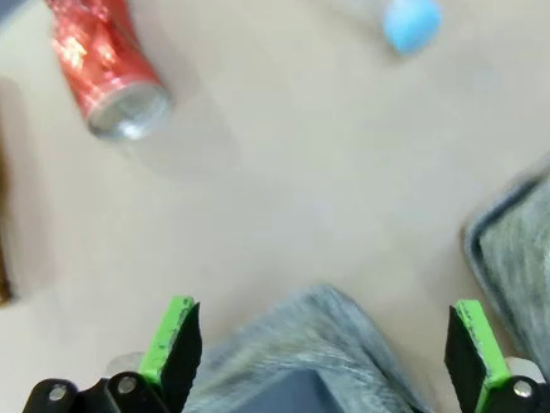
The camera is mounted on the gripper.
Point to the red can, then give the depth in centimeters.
<104, 48>, 24.2cm
